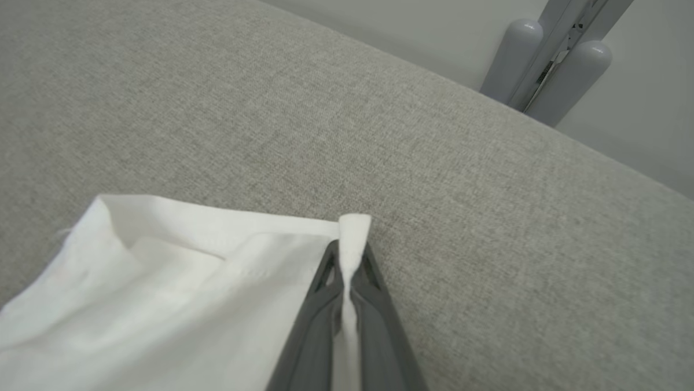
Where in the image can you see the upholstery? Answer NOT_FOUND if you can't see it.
494,221
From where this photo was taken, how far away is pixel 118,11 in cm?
21.2 cm
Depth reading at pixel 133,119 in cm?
15.0 cm
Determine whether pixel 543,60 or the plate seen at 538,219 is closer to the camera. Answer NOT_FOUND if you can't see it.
NOT_FOUND
